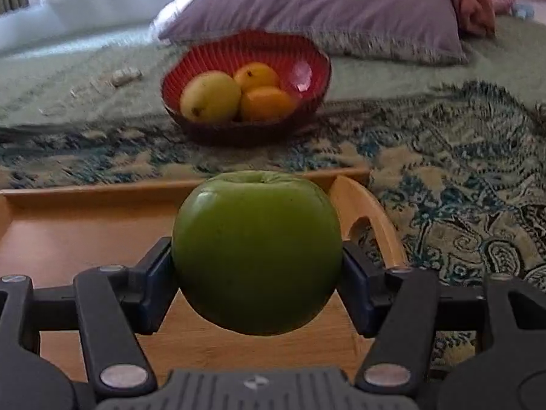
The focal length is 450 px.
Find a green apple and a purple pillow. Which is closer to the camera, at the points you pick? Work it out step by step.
Green apple: pixel (255, 249), depth ≈ 11.1 cm
Purple pillow: pixel (318, 0), depth ≈ 88.6 cm
Depths: 11.1 < 88.6
Closer: green apple
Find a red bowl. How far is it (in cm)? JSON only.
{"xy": [312, 73], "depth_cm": 57.1}
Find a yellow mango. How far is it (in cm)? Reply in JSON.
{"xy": [210, 96], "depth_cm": 52.7}
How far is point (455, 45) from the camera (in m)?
0.78
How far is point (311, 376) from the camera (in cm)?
5.7
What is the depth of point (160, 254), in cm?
11.8
